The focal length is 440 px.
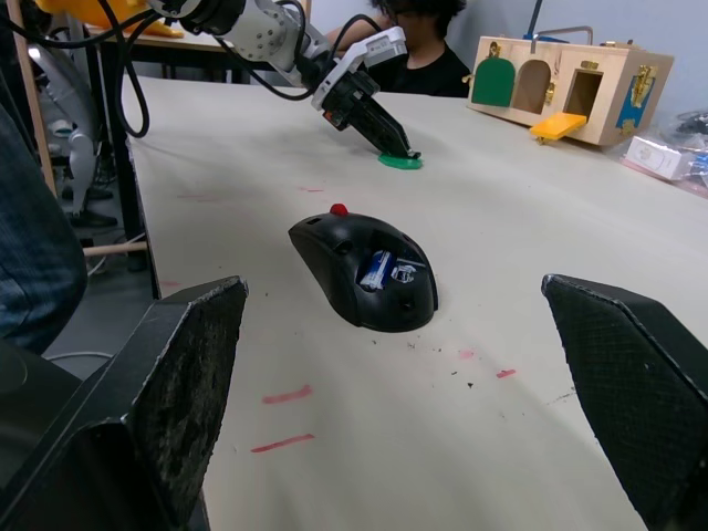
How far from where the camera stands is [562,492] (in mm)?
143

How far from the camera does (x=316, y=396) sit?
0.171 metres

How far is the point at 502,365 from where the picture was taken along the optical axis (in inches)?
7.90

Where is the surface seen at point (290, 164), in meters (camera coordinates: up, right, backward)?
(0.098, -0.059, -0.424)

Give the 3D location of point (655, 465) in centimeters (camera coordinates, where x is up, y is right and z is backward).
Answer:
(-3.1, 4.8, -6.7)

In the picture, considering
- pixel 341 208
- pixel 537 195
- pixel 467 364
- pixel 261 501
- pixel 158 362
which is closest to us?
pixel 158 362

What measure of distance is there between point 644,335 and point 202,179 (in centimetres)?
35.2

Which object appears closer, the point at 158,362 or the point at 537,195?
the point at 158,362

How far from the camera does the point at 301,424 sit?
0.158m

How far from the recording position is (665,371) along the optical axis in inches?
2.51

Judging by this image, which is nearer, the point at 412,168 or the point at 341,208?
the point at 341,208

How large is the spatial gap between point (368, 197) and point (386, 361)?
0.203m

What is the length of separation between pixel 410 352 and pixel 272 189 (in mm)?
212

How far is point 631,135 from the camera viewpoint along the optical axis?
666 millimetres

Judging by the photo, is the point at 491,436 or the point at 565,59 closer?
the point at 491,436

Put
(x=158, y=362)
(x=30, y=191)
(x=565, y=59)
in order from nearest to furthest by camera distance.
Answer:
(x=158, y=362)
(x=30, y=191)
(x=565, y=59)

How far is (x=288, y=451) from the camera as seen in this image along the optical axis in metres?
0.147

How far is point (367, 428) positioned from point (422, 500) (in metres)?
0.032

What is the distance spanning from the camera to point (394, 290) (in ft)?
0.720

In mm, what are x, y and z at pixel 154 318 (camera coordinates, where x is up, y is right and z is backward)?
(-9, -32, -71)

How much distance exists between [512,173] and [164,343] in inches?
19.65

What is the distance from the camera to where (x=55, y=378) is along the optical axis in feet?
1.192

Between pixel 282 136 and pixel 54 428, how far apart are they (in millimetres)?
488
